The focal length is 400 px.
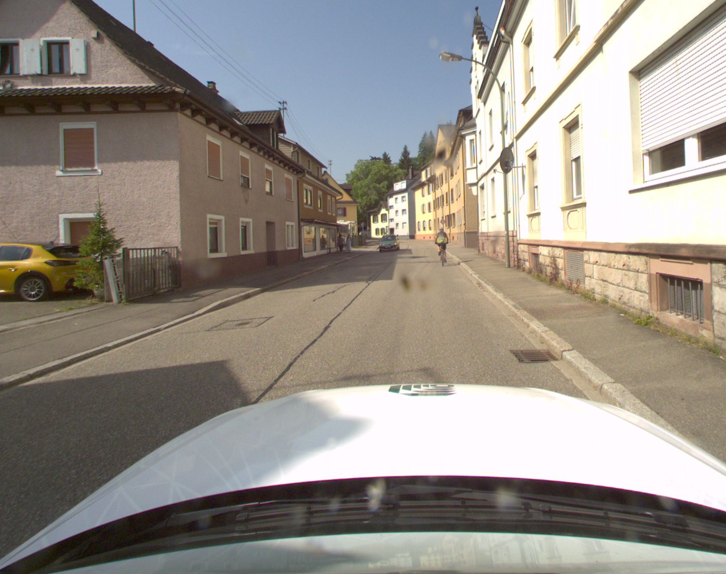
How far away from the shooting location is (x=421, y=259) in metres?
21.7

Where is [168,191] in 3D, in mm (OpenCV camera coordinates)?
(-5622, -2830, 12406)

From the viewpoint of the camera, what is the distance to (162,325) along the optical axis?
8.70m

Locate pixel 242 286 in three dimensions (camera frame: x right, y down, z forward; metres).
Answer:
(-3.67, -0.08, 13.34)

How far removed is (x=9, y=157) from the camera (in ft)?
42.2

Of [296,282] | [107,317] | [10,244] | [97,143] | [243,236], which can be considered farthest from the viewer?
[243,236]

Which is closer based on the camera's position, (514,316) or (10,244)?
(514,316)

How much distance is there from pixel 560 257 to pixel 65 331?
10105 mm

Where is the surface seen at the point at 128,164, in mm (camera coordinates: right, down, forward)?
(-6785, -3612, 12456)

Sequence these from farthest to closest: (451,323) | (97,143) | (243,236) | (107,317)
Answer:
(243,236), (97,143), (107,317), (451,323)

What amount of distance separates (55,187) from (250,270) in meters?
6.85

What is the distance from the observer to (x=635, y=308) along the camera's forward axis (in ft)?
18.3

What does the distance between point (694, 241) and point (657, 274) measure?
0.91m

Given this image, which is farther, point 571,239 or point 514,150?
point 514,150

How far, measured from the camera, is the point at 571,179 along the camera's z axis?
8.43m

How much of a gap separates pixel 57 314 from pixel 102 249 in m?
2.20

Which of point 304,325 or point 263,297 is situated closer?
point 304,325

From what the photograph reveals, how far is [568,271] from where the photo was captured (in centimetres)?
868

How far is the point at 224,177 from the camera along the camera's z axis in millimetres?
15103

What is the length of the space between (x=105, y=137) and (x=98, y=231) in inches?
137

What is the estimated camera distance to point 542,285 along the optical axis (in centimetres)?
929

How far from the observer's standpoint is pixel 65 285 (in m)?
11.3

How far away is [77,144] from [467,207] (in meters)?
26.1
